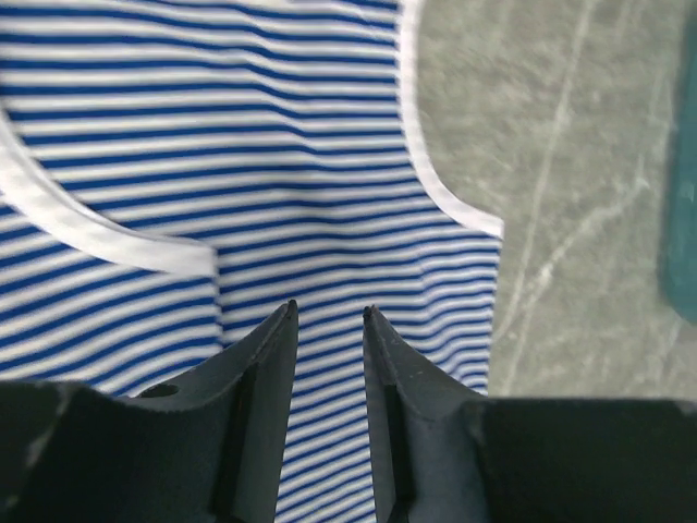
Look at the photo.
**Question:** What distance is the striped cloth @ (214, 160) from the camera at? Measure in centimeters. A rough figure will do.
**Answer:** 20 cm

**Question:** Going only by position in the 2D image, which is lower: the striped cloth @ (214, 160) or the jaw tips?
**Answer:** The jaw tips

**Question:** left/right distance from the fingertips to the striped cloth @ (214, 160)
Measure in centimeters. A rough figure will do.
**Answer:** Left 6 cm

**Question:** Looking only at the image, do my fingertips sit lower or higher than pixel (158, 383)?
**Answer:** Higher

